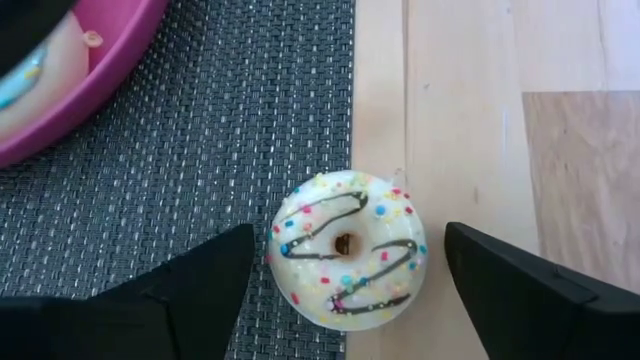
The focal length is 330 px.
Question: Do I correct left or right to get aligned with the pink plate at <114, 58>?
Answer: Left.

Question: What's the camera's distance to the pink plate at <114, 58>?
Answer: Approximately 4.5 inches.

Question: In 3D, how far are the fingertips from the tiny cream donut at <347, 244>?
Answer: Approximately 0.4 inches.

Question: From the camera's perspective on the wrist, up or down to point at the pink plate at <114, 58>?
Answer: Up.

